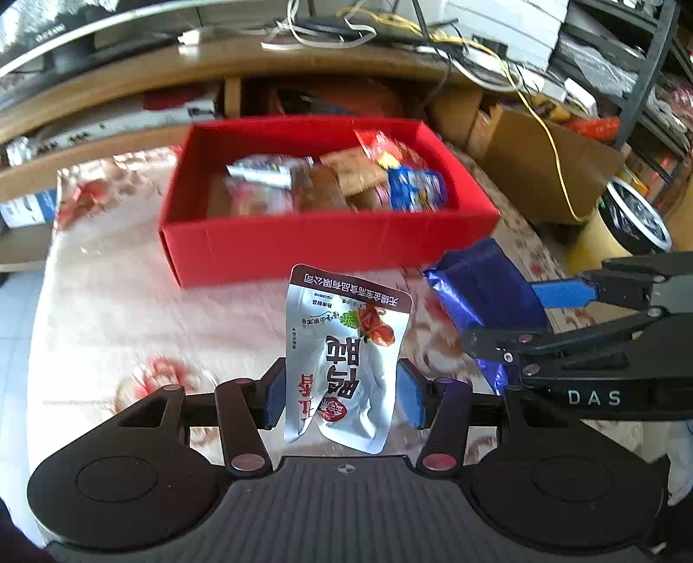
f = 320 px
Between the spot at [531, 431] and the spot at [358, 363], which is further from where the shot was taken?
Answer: The spot at [358, 363].
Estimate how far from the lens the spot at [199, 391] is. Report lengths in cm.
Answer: 19.9 cm.
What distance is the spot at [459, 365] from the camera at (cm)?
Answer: 24.6 cm.
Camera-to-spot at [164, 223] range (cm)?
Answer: 19.8 cm.
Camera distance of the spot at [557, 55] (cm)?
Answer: 62.4 cm.
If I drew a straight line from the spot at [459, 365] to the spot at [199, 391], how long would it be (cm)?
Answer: 19.8 cm.
